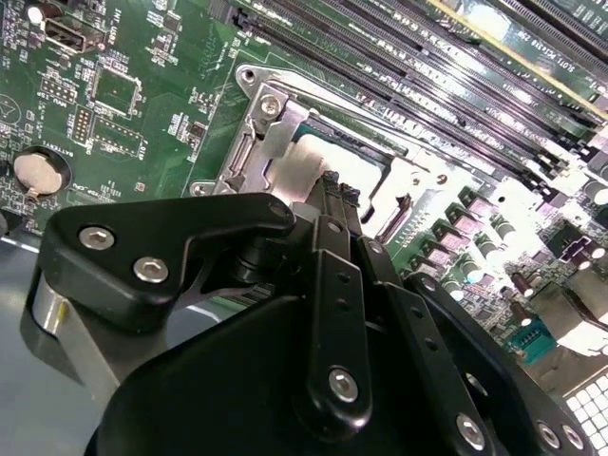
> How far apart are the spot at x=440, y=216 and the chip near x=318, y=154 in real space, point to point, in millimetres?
68 millimetres
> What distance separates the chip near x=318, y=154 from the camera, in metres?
0.155 metres
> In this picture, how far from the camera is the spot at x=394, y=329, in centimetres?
8.8 centimetres
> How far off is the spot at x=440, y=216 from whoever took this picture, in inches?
7.0 inches
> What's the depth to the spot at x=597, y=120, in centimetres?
14.2 centimetres
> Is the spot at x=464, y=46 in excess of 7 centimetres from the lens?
yes
